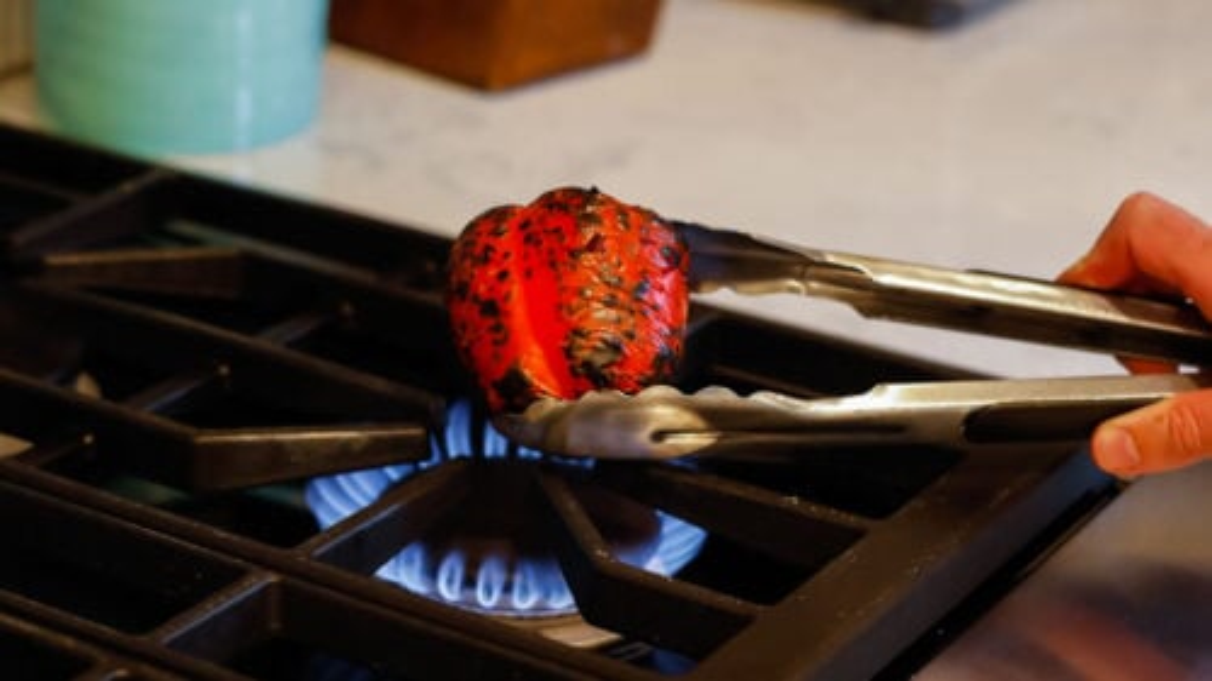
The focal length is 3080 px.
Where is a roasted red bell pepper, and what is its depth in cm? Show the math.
Location: (568, 299)
Edge pixels: (449, 311), (684, 282)
Size in the image = sqrt((684 - 449)^2 + (311 - 282)^2) = 237 px
Real size ≈ 7.9 cm
Distance = focal length * real size / size in the image = 3080 * 7.9 / 237 = 102.7 cm
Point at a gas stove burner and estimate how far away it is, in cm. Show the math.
Location: (500, 527)
Edge pixels: (306, 498), (694, 556)
Size in the image = sqrt((694 - 306)^2 + (556 - 498)^2) = 392 px
Real size ≈ 13.3 cm
Distance = focal length * real size / size in the image = 3080 * 13.3 / 392 = 104.5 cm
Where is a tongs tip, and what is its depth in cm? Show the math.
Location: (612, 425)
Edge pixels: (495, 425), (709, 425)
Size in the image = 709 - 495 = 214 px
Real size ≈ 7.0 cm
Distance = focal length * real size / size in the image = 3080 * 7.0 / 214 = 100.7 cm
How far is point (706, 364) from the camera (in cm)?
114.4
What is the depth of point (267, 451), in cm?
102.7
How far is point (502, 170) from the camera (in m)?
1.371
